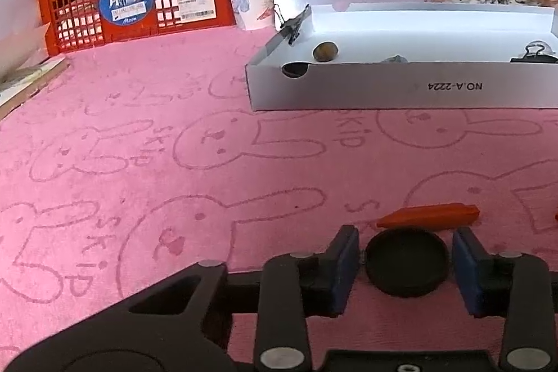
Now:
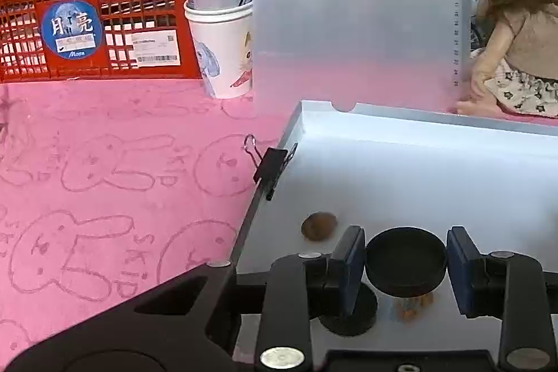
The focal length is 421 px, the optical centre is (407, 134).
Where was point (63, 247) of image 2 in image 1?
[133, 94]
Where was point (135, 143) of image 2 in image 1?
[187, 52]
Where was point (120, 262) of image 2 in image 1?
[180, 90]
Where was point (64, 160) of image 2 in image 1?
[129, 66]
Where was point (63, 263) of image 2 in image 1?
[133, 99]
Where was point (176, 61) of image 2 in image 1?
[213, 14]
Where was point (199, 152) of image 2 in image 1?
[238, 48]
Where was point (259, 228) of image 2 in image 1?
[284, 53]
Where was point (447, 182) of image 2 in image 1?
[418, 39]
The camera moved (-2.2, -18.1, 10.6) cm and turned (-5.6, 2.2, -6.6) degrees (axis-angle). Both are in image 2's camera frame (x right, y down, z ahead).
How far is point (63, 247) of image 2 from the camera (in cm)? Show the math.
Match in image 1: (133, 94)
Lens distortion: too large to triangulate
Depth ≈ 21.5 cm
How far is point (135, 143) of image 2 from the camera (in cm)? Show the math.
Match in image 1: (187, 52)
Lens distortion: too large to triangulate
Depth ≈ 32.3 cm
